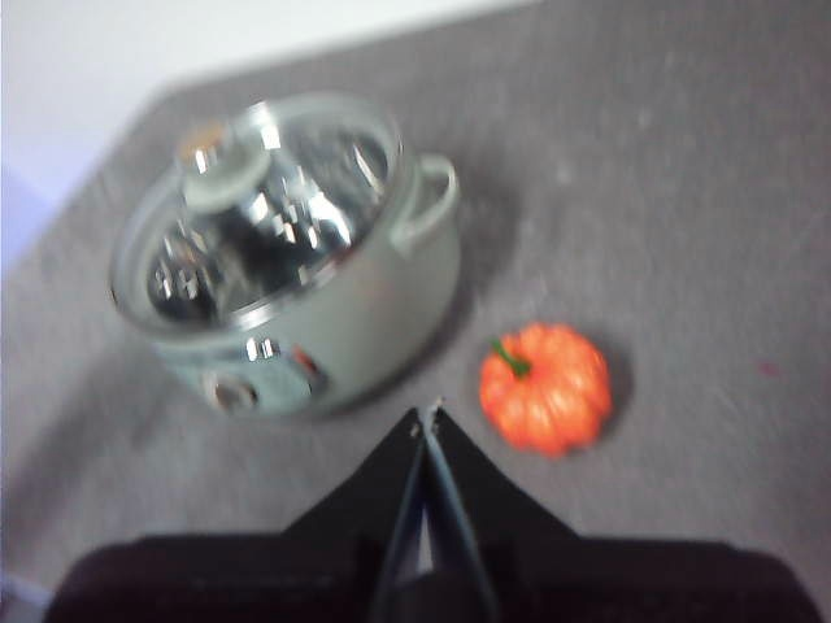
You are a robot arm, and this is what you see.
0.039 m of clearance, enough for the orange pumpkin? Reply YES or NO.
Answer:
NO
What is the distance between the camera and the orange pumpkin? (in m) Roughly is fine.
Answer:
0.35 m
